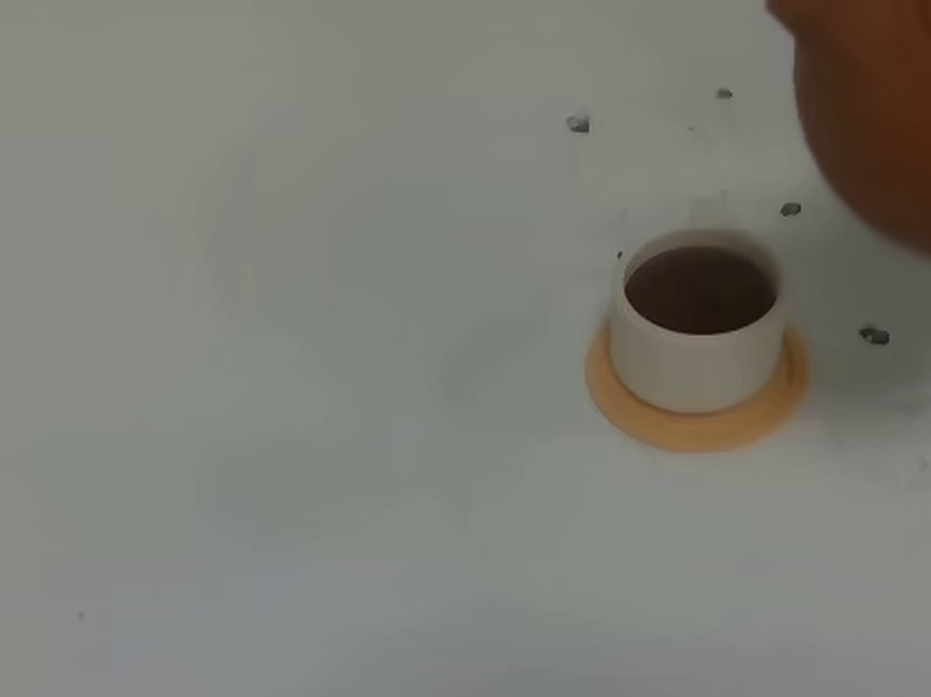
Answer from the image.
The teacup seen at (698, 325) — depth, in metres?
The estimated depth of the teacup seen at (698, 325) from the camera is 0.442 metres.
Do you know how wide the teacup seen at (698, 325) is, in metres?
The width of the teacup seen at (698, 325) is 0.053 metres.
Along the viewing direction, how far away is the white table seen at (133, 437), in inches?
The camera is separated from the white table seen at (133, 437) by 18.1 inches.
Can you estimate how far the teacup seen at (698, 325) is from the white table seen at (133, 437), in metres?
From the white table seen at (133, 437) to the teacup seen at (698, 325) it is 0.194 metres.
